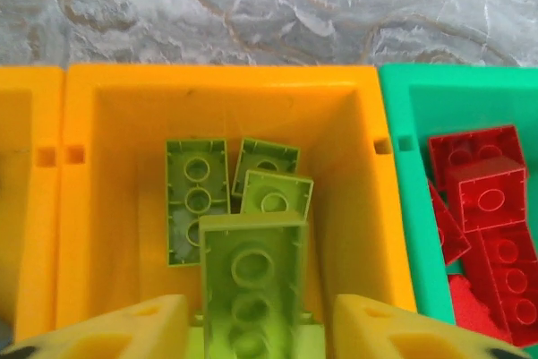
**Question:** In the picture, would the red lego @ (451, 150) be moved right or left to get to the end orange bin @ (324, 110)?
**Answer:** left

**Question:** After a forward step of 54 millimetres, would the gripper's fingertips sit short of the red lego @ (451, 150)? Reply YES or NO.
**Answer:** YES

**Question:** Which way in the image should the gripper move, vertically, to back off from the end orange bin @ (324, 110)? Reply with up or down.
**Answer:** down

